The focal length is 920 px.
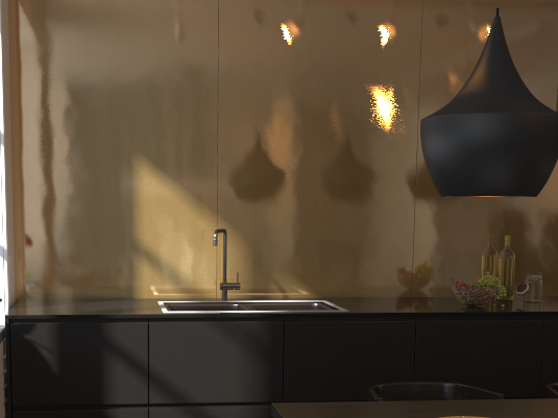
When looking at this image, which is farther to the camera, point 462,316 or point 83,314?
point 462,316

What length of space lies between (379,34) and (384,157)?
633 millimetres

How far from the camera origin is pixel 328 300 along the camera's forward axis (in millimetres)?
4857

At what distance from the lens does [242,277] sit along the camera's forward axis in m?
4.94

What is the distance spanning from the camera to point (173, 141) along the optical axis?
4.87 metres

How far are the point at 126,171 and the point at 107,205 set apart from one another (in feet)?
0.67

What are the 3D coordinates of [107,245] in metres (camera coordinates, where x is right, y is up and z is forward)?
(-0.90, -0.19, 4.81)

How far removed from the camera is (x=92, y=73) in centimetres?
479

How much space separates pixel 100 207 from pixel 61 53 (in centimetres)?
80

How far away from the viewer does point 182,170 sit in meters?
4.88

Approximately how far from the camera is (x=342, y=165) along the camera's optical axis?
5.03 m

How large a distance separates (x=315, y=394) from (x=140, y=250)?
1242 millimetres

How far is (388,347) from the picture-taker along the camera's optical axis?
171 inches

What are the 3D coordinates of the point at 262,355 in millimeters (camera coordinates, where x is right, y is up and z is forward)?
(-75, -679, 4246)

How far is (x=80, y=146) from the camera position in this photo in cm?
478

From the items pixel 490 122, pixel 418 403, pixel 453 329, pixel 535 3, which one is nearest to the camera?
pixel 490 122

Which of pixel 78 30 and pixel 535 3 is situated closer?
pixel 78 30

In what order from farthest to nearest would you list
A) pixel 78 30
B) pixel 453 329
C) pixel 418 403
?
pixel 78 30 > pixel 453 329 > pixel 418 403

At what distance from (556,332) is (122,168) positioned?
2.31 metres

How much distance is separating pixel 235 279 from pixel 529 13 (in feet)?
6.88

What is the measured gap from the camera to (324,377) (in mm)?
4302

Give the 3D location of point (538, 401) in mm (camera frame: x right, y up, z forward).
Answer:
(945, -703, 3387)

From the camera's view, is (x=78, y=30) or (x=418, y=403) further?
(x=78, y=30)
